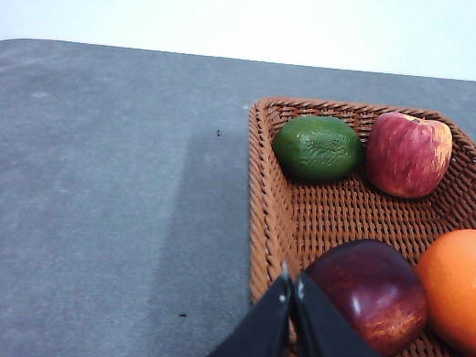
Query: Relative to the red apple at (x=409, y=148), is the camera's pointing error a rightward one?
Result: no
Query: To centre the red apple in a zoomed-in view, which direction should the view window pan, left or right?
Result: right
